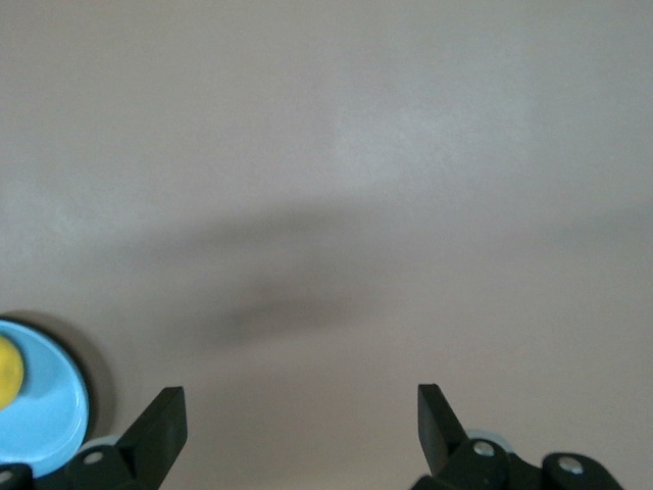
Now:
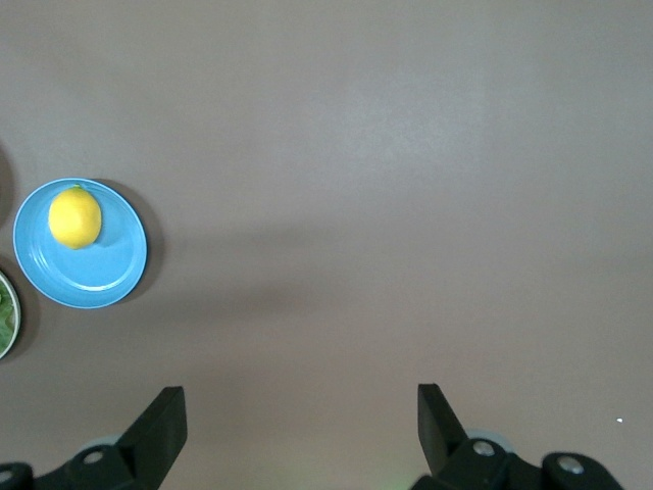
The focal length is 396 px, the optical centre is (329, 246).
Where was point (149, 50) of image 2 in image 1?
[50, 135]
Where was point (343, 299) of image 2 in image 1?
[358, 434]
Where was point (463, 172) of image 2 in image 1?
[507, 247]
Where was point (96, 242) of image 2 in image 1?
[17, 394]
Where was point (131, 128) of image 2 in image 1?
[42, 240]
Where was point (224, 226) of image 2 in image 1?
[185, 355]
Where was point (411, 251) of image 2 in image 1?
[445, 362]
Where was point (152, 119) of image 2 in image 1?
[69, 226]
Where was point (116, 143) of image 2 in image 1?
[26, 262]
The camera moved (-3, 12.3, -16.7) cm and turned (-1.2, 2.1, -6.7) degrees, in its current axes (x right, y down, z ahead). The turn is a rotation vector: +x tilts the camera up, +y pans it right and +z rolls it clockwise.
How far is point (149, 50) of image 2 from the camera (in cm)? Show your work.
In image 1: (50, 135)
Lens distortion: small
With the camera's turn undone = (50, 135) rotated by (1.2, -2.1, 6.7) degrees = (42, 89)
Shift in x = 42 - 149 = -107 px
Pixels from centre = 42 - 329 = -287 px
Depth = (focal length * move right - pixels from centre * move ahead) / shift = (396 * (-3) - (-287) * (-16.7)) / (-107) = (-1188 - 4792.9) / (-107) = -5980.9 / (-107) = 55.9 cm
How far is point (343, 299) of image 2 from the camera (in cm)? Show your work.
In image 1: (358, 434)
Lens distortion: small
With the camera's turn undone = (358, 434) rotated by (1.2, -2.1, 6.7) degrees = (322, 425)
Shift in y = 425 - 299 = 126 px
Pixels from centre = 425 - 246 = 179 px
Depth = (focal length * move down - pixels from centre * move ahead) / shift = (396 * 12.3 - 179 * (-16.7)) / 126 = (4870.8 - (-2989.3)) / 126 = 7860.1 / 126 = 62.4 cm
